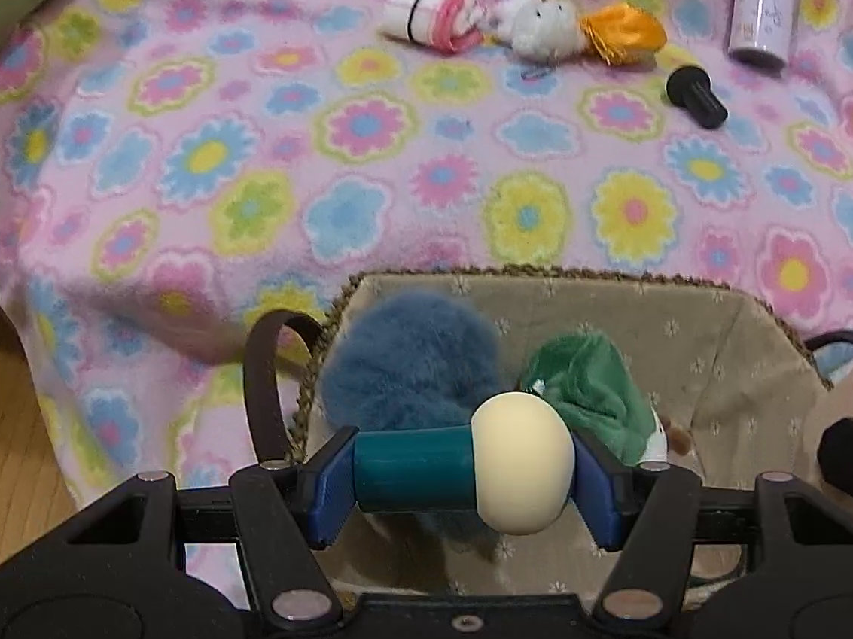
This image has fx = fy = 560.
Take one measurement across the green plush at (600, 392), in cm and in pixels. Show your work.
Actual size: about 8.3 cm
Endpoints: (542, 344), (665, 446)
Apparent size = sqrt((665 - 542)^2 + (446 - 344)^2) = 160 px
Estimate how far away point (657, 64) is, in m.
0.460
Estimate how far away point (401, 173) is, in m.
0.322
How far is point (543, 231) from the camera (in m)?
0.306
